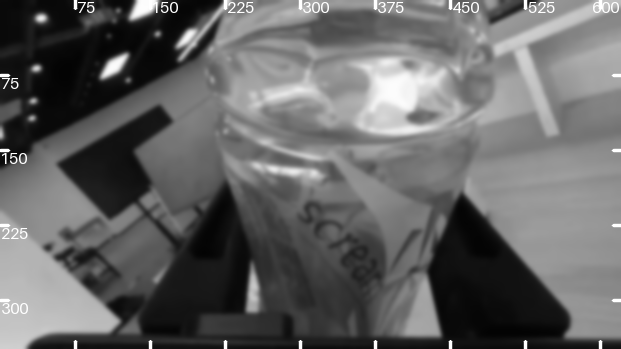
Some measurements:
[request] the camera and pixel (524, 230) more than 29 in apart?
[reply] No
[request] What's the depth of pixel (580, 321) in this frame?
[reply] About 11.6 in
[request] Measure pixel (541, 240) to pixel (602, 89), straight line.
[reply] About 12.8 in
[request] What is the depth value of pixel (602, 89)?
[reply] About 20.7 in
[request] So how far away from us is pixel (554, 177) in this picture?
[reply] About 17.7 in
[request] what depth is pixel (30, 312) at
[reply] About 99.6 in
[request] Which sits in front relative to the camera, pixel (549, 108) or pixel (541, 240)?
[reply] Pixel (541, 240)
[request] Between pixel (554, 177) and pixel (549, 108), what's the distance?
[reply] About 4.7 in
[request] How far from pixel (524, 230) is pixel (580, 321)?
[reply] About 5.2 in
